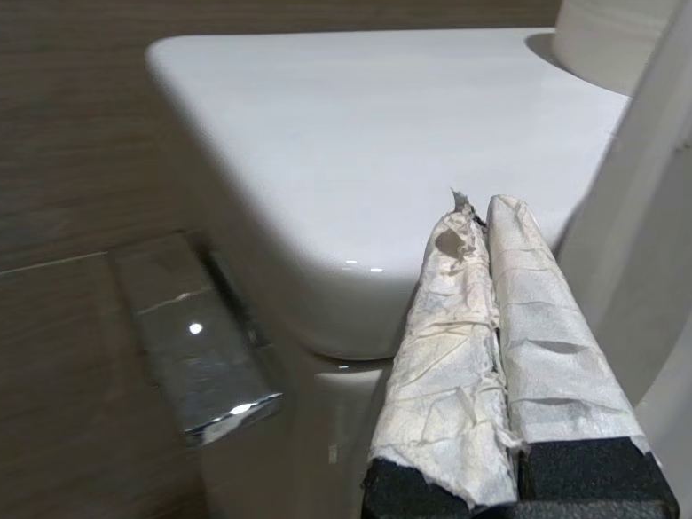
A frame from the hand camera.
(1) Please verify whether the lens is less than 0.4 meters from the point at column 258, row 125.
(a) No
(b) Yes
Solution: b
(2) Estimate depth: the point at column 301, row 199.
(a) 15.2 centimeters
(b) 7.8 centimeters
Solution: a
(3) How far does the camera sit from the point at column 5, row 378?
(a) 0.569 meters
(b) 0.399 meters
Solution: b
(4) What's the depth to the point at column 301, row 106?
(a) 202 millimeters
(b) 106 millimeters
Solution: a
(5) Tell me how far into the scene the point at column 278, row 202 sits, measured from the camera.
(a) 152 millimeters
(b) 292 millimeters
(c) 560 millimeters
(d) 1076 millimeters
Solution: a
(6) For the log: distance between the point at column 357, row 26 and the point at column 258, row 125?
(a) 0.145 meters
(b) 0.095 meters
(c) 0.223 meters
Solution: c
